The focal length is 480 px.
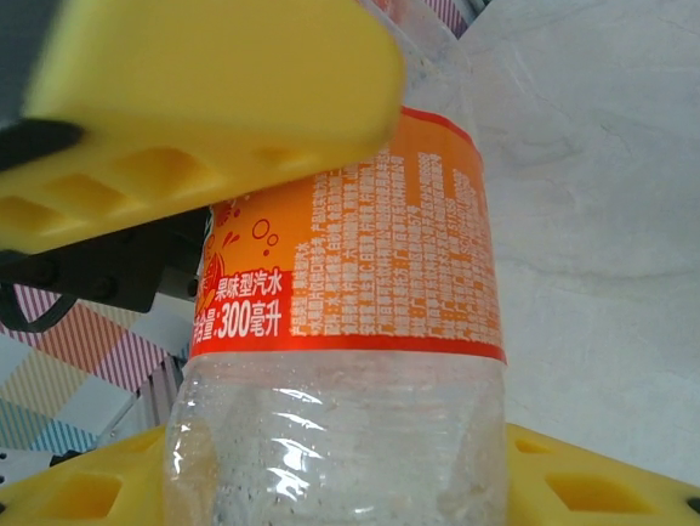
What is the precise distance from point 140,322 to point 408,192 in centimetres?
70.2

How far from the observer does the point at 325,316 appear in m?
0.066

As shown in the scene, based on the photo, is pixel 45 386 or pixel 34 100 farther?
pixel 45 386

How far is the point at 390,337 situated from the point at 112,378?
74.8cm

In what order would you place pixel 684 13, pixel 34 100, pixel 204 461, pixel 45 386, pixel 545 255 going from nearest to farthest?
1. pixel 34 100
2. pixel 204 461
3. pixel 545 255
4. pixel 684 13
5. pixel 45 386

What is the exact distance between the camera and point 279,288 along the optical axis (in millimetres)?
69

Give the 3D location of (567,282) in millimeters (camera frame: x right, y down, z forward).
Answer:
(159, 14, 353)

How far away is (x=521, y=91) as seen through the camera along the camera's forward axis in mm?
525

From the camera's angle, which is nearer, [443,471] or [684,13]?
[443,471]

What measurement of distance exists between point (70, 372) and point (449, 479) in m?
0.746

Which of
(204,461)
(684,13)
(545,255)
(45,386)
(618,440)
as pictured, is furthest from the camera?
(45,386)

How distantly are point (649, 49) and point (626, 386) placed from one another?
1.056 ft

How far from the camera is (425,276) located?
7.0cm

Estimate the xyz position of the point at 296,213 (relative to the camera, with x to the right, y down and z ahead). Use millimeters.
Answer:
(-8, -7, 71)

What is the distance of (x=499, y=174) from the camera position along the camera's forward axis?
47.0cm

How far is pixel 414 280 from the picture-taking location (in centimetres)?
7.0

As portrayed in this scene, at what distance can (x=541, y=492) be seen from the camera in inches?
2.55

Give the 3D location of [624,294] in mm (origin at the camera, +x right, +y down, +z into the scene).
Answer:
(182, 21, 320)

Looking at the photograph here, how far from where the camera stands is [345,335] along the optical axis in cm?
6.5

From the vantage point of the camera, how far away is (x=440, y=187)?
0.250 feet

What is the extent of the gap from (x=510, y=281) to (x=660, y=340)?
0.118 m

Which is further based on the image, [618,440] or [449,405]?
[618,440]
